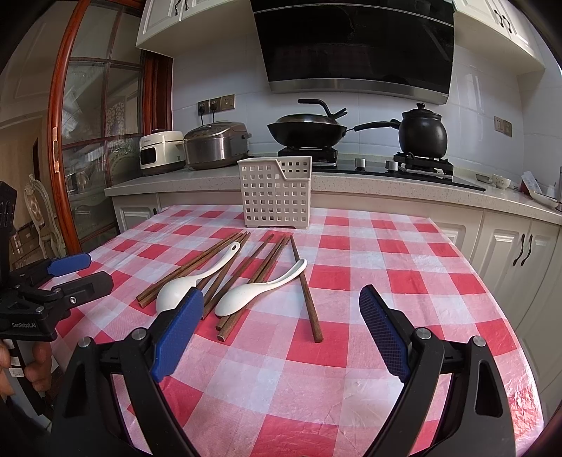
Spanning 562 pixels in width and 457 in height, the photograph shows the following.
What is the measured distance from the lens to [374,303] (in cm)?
9.5

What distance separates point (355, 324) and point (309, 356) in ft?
0.209

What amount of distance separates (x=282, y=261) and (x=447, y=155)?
114.0 centimetres

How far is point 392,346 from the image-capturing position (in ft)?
0.229

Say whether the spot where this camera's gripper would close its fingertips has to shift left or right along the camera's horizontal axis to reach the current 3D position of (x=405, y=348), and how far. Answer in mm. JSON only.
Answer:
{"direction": "right", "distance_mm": 45}

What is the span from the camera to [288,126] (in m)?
0.674

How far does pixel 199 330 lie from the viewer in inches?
8.11

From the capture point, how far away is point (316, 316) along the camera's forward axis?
0.720 feet

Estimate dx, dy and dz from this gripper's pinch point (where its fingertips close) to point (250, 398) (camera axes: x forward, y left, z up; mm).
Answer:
(8, 27, -99)

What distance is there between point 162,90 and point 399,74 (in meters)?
1.412

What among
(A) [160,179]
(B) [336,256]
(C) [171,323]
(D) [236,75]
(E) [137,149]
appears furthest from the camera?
(E) [137,149]

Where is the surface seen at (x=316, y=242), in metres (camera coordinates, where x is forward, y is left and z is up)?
(0.401, -0.064, -0.018)

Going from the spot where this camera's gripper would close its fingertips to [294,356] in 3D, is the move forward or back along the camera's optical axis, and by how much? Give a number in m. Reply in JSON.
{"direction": "forward", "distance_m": 0.049}

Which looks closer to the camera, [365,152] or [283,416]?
[283,416]

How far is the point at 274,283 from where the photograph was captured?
0.271m

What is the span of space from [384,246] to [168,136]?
43.34 inches

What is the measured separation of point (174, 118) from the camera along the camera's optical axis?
1.186 meters

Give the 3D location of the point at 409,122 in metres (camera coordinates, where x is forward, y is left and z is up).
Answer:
(0.636, -0.478, 0.412)

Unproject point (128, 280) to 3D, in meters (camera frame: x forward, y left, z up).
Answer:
(0.286, 0.254, -0.080)

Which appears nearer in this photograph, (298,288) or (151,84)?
(298,288)

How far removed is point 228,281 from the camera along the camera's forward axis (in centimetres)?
28.5

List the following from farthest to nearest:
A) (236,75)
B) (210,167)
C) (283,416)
(236,75) → (210,167) → (283,416)

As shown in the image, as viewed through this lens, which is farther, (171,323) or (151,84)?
(151,84)

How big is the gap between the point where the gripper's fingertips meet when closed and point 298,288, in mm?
153

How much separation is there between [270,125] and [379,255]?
601 millimetres

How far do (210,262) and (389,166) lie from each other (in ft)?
1.825

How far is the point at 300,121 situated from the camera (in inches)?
26.54
